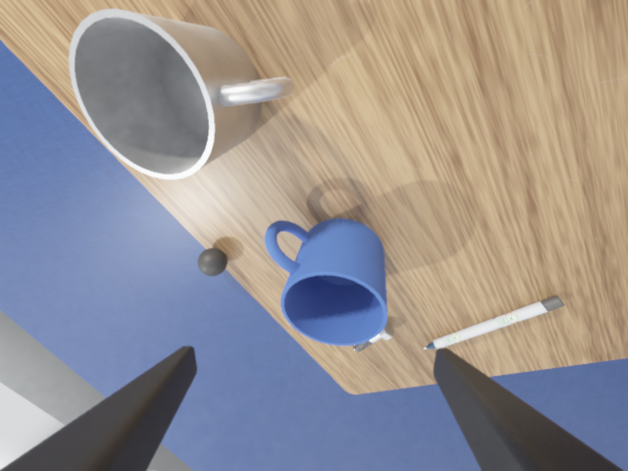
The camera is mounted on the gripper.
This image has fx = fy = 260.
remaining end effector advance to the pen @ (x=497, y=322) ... 6.5 in.
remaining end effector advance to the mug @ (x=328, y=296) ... 6.8 in.
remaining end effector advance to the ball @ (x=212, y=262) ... 7.3 in.
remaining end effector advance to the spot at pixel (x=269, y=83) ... 3.4 in.
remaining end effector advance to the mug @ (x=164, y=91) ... 6.3 in.
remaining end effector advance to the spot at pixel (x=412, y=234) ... 6.4 in.
